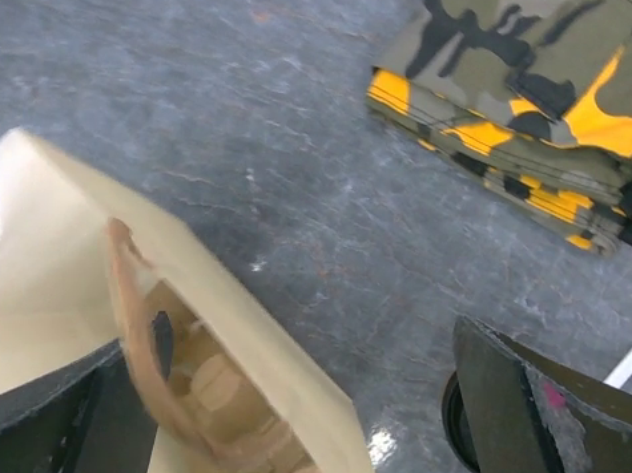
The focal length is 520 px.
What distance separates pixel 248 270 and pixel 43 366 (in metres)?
0.234

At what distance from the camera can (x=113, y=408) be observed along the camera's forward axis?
10.7 centimetres

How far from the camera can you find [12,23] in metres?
0.533

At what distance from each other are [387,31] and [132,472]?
472mm

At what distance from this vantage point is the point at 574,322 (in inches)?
17.38

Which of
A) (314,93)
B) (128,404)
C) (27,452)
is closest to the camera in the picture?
(27,452)

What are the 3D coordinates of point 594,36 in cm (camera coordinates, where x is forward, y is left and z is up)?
(44.4, -23.6, 17.0)

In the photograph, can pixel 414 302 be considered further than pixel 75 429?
Yes

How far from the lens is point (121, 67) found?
20.27 inches

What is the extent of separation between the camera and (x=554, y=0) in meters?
0.456

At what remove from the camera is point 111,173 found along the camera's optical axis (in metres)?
0.496

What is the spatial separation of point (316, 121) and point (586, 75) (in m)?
0.234

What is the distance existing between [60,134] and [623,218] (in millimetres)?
515

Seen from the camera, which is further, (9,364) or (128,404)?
(9,364)

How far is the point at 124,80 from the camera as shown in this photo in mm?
512

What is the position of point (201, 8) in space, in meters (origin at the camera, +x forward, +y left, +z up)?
(0.520, 0.113, 0.224)

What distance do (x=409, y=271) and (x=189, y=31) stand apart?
31.6cm

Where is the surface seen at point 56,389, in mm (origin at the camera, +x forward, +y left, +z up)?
(92, 47, -28)

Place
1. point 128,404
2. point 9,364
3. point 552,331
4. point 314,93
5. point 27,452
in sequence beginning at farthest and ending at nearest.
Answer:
point 314,93
point 552,331
point 9,364
point 128,404
point 27,452

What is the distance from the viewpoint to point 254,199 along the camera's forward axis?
48.1 cm

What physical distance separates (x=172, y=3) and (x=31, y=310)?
0.378 m

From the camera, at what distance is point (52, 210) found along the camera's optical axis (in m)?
0.217
